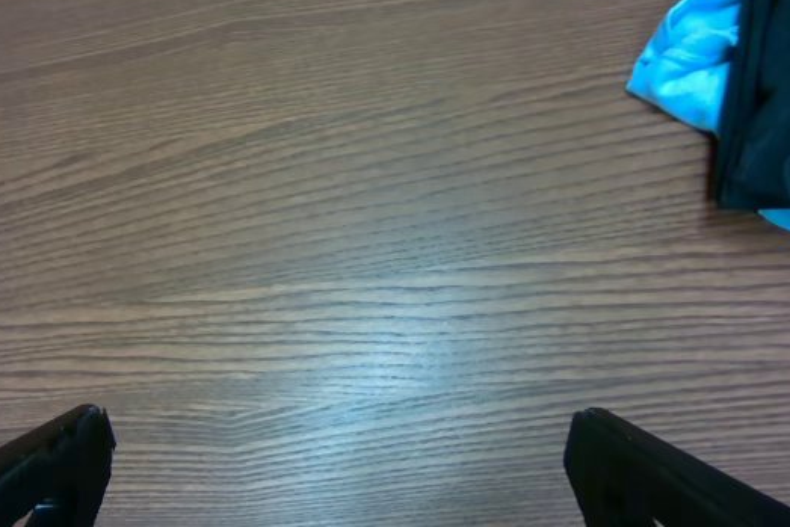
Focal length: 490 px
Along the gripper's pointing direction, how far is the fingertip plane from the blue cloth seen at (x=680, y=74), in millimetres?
around 235 millimetres

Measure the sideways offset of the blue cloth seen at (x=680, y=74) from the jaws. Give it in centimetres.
right: 20.1 centimetres

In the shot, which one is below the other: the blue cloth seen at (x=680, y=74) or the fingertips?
the fingertips

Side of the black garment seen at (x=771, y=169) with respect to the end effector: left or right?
right

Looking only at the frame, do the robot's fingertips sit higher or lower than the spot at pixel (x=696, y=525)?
higher

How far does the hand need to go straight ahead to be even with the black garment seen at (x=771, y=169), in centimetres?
around 15.5 centimetres

